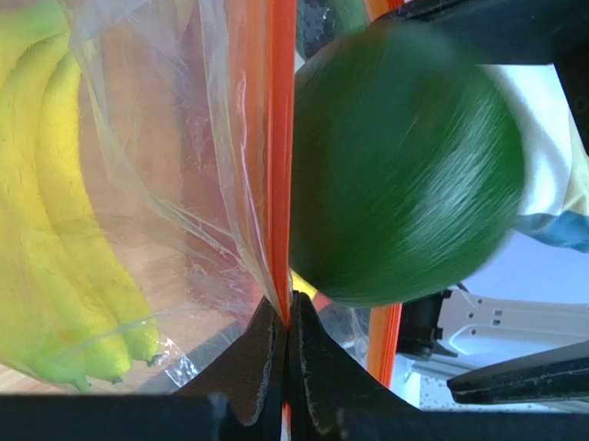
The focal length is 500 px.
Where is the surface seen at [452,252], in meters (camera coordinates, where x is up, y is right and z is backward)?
(-0.008, 0.036, -0.115)

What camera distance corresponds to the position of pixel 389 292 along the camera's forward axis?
120mm

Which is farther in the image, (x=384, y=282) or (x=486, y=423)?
(x=384, y=282)

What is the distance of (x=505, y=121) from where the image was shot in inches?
4.52

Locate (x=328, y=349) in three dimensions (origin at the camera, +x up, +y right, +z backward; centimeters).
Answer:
(-2.6, 0.7, -9.9)

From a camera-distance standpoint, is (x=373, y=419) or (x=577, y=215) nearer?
(x=373, y=419)

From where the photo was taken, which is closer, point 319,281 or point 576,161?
point 319,281

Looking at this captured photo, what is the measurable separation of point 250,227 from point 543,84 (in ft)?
1.916

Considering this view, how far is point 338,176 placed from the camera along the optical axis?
0.377 ft

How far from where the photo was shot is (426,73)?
0.114m

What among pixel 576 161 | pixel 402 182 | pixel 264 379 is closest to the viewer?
pixel 264 379

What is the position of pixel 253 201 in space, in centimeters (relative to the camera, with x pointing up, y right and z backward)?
(0.5, -1.0, -12.1)

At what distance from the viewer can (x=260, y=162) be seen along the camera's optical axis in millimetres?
118

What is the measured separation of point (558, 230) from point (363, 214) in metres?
0.674

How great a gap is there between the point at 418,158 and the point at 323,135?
0.073 feet

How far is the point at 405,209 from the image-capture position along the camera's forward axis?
4.32 inches

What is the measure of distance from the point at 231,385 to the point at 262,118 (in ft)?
0.205

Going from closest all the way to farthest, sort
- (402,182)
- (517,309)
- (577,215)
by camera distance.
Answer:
(402,182) → (517,309) → (577,215)

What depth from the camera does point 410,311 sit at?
597 mm

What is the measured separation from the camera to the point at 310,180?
120 millimetres

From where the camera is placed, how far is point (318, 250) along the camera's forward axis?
0.122m

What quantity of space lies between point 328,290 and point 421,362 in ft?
2.858

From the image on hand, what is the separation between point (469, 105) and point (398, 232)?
32mm
